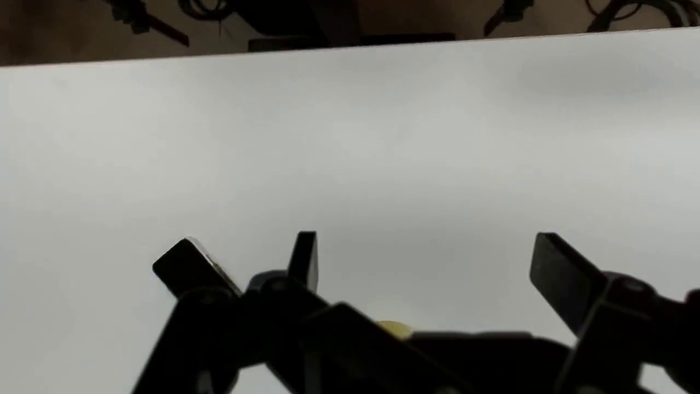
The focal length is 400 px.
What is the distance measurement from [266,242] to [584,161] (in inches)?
16.16

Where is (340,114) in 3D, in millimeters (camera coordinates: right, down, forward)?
(-14, -105, 500)

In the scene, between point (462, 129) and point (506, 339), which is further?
point (462, 129)

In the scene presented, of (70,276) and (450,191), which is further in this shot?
(70,276)

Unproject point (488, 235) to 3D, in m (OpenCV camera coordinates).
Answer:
(0.173, 0.046, 0.509)

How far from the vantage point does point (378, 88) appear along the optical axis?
1.614 feet

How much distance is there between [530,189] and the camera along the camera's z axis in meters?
0.497

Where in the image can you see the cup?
[394,329]

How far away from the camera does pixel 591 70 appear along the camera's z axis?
1.548ft

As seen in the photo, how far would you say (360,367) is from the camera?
7.9 centimetres

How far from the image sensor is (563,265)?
137 millimetres

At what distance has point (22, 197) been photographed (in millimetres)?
545

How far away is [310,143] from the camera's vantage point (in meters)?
0.508

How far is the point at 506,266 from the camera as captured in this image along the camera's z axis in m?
0.513

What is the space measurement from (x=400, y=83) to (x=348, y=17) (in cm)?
44.6

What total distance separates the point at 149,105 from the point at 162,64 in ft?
0.181

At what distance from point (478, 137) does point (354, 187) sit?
16.5 cm
